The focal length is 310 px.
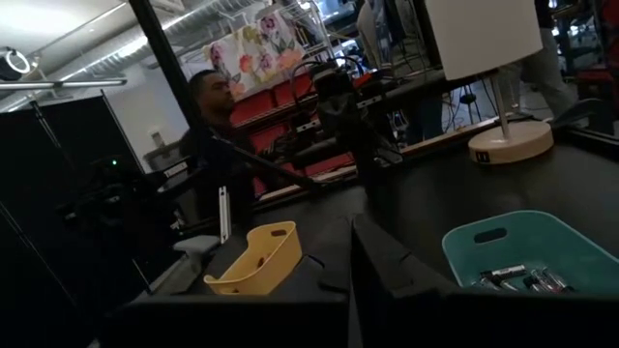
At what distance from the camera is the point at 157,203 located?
2.918 ft

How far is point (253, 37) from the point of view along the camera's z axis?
239.7cm

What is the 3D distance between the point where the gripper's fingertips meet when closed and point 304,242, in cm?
48.3

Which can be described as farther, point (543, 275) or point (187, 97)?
point (187, 97)

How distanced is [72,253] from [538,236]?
2.772 meters

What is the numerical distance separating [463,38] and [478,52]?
3.7cm

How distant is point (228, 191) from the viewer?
0.822 m

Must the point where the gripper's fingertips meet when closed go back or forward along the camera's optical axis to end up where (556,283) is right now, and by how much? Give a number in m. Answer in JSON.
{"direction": "forward", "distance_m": 0.172}

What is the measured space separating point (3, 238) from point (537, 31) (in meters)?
2.795

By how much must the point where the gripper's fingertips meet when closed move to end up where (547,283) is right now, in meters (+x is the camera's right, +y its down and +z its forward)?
(0.206, 0.081, 0.177)

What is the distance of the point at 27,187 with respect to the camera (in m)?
2.137

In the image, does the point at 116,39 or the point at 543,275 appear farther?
the point at 116,39

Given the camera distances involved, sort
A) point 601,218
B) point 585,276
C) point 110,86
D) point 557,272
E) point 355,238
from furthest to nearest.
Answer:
point 110,86
point 601,218
point 557,272
point 585,276
point 355,238

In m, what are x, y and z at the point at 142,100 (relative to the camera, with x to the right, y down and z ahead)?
(-1.997, -0.889, 3.696)

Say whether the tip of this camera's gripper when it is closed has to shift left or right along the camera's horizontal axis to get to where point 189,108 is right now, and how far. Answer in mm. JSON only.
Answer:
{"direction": "left", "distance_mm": 306}

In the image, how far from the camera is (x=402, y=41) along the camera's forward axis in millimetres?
1069

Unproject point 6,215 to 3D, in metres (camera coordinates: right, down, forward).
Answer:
(-1.960, 0.254, 2.004)

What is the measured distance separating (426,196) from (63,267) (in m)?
2.579

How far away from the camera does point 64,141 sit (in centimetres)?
241.6

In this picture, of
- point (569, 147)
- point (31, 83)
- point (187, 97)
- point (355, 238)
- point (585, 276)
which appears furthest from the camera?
point (31, 83)

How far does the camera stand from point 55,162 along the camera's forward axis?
2325mm

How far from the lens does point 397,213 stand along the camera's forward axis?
55.0 centimetres

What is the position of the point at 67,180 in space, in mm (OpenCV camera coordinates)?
(-1840, 36, 2347)

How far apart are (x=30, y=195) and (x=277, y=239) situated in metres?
2.435

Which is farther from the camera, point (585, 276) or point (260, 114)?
point (260, 114)

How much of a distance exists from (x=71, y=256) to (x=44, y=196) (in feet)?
1.515

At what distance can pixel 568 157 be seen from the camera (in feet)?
1.647
